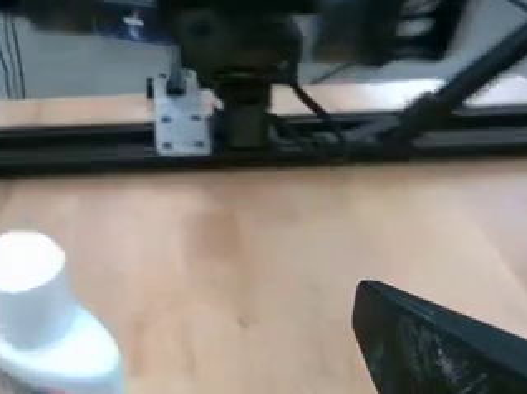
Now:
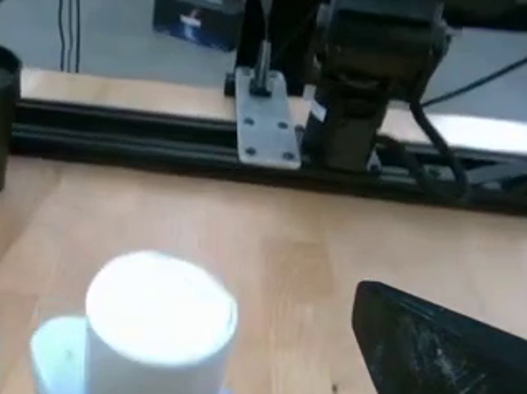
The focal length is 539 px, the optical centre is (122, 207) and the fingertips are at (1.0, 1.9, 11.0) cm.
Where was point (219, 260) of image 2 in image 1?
[148, 240]
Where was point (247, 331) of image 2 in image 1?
[173, 293]
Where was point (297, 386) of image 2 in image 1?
[211, 328]
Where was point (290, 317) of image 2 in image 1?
[207, 276]
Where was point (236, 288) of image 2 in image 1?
[160, 260]
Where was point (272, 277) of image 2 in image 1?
[191, 246]
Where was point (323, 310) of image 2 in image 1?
[233, 266]
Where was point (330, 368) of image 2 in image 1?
[239, 311]
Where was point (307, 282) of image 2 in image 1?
[220, 245]
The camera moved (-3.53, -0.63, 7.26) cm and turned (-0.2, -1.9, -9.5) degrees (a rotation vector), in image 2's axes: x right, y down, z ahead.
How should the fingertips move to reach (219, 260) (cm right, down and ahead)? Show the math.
In image 1: (148, 240)
Lens distortion: small
With the camera's turn undone = (148, 240) rotated by (0.2, 1.9, 9.5) degrees = (160, 244)
Shift in x = 160 - 219 = -59 px
Pixels from centre = 160 - 122 = 38 px
Depth = (focal length * move right - pixels from centre * move ahead) / shift = (539 * (-3.53) - 38 * 7.26) / (-59) = (-1902.67 - 275.88) / (-59) = -2178.55 / (-59) = 36.9 cm
Right of the camera = (x - centre x) * depth / focal length = (219 - 122) * 36.9 / 539 = 6.6 cm
Down from the camera = (y - centre y) * depth / focal length = (260 - 207) * 36.9 / 539 = 3.6 cm
Offset = (right, down, depth) - fingertips = (6.6, 3.6, 36.9) - (1.0, 1.9, 11.0) = (5.6, 1.7, 25.9) cm
Would the fingertips close on that exact spot? no
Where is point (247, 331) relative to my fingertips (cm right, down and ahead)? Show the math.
In image 1: (173, 293)
Lens distortion: small
With the camera's turn undone = (173, 293) rotated by (0.2, 1.9, 9.5) degrees = (176, 300)
Shift in x = 176 - 247 = -71 px
Pixels from centre = 176 - 122 = 54 px
Depth = (focal length * move right - pixels from centre * move ahead) / shift = (539 * (-3.53) - 54 * 7.26) / (-71) = (-1902.67 - 392.04) / (-71) = -2294.71 / (-71) = 32.3 cm
Right of the camera = (x - centre x) * depth / focal length = (247 - 122) * 32.3 / 539 = 7.5 cm
Down from the camera = (y - centre y) * depth / focal length = (331 - 207) * 32.3 / 539 = 7.4 cm
Offset = (right, down, depth) - fingertips = (7.5, 7.4, 32.3) - (1.0, 1.9, 11.0) = (6.5, 5.5, 21.3) cm
Would the fingertips close on that exact spot? no
